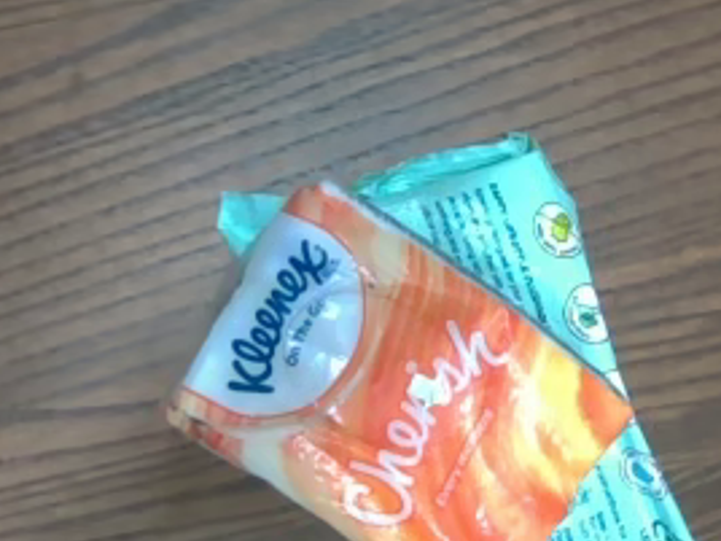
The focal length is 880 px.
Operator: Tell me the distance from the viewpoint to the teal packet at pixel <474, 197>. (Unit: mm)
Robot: roughly 185mm
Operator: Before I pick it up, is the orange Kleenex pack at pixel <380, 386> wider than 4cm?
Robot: yep
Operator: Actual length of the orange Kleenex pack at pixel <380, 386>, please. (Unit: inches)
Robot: roughly 2.9in
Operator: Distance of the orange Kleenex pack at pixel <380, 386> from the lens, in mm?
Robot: roughly 155mm
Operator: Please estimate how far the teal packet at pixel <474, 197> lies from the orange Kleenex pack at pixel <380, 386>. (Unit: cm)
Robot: roughly 5.0cm
